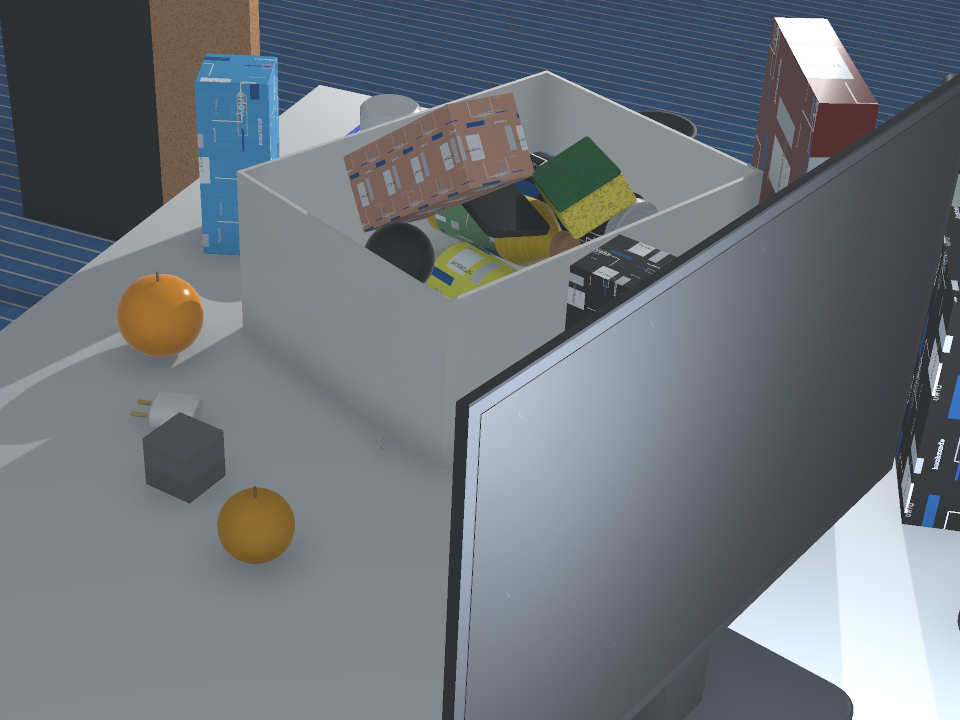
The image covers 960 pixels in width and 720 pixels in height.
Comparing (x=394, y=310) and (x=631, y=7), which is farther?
(x=631, y=7)

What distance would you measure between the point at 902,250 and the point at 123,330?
74.1 centimetres

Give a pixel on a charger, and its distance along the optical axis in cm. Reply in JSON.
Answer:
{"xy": [170, 407], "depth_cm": 145.2}

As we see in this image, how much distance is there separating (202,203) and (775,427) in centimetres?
81.4

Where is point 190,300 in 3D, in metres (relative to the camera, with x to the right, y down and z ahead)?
(-0.271, -0.056, 1.534)

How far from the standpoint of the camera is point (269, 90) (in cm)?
163.7

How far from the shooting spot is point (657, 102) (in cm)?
416.5

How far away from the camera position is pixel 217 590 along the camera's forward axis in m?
1.29

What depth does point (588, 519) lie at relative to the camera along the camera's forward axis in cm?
90.3

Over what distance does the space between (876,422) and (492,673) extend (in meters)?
0.48

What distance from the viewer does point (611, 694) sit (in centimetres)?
102.6

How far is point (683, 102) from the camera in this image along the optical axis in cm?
417.2

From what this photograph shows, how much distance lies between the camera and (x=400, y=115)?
69.06 inches

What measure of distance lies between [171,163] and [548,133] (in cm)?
133.1

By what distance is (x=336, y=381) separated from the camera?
1515mm

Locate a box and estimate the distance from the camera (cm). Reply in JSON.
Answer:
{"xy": [439, 161], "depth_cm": 141.4}

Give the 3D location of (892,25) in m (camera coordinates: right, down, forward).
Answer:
(1.180, -0.957, 4.691)

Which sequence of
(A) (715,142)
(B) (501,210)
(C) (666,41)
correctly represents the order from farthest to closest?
(C) (666,41) > (A) (715,142) > (B) (501,210)

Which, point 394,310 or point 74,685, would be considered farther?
point 394,310
